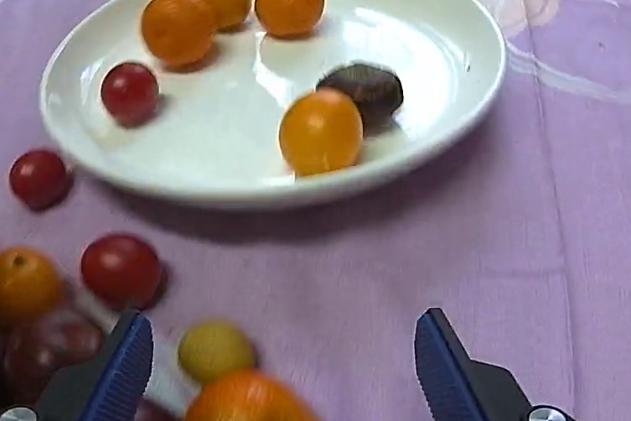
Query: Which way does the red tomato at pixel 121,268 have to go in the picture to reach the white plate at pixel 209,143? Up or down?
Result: up
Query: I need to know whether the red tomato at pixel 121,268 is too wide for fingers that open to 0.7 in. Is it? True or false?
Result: true
